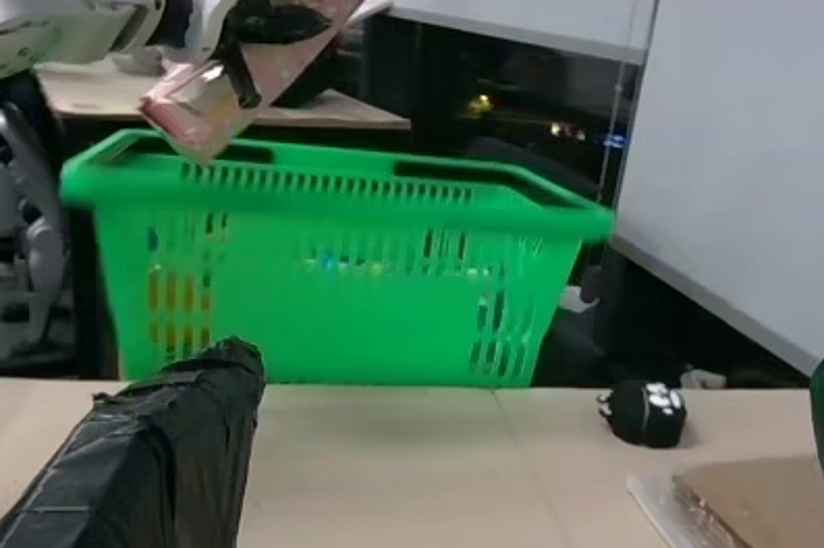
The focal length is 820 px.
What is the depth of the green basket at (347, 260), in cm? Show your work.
Physical size ≈ 33.7 cm
Edges: (100, 253), (571, 267)
Apparent size = √((571 - 100)² + (267 - 253)²) = 471 px
Depth = focal length × physical size / apparent size = 820 × 33.7 / 471 = 58.7 cm
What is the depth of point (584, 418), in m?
0.626
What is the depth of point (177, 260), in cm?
56.7
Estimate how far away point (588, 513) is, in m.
0.509
